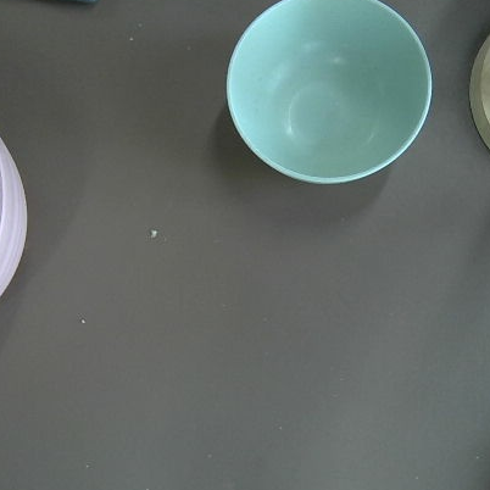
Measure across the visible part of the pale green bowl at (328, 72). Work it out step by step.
Actual span: about 13.3 cm
Edge pixels: (227, 85), (430, 85)
Span in the image = 430 - 227 = 203 px
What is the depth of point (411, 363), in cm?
39.7
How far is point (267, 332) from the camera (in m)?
0.41
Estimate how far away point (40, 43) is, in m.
0.45
